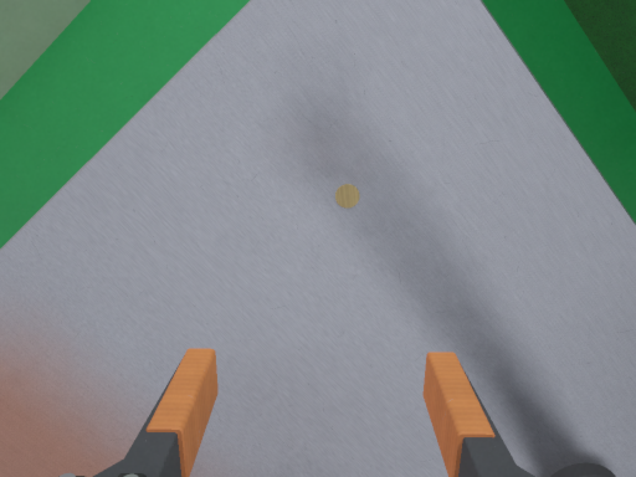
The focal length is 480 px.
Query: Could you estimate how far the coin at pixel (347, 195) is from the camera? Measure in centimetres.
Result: ~43.8 centimeters
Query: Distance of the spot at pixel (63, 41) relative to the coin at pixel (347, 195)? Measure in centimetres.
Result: ~84.0 centimeters
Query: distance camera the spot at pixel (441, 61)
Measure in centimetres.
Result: ~40.4 centimeters
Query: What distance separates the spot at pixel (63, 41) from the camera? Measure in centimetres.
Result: ~96.8 centimeters
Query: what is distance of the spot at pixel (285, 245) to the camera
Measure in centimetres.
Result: ~45.5 centimeters
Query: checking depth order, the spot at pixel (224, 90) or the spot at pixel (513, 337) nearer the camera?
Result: The spot at pixel (224, 90)
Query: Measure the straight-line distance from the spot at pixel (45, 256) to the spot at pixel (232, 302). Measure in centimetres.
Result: ~18.5 centimeters
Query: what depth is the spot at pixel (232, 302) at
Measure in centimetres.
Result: ~47.4 centimeters
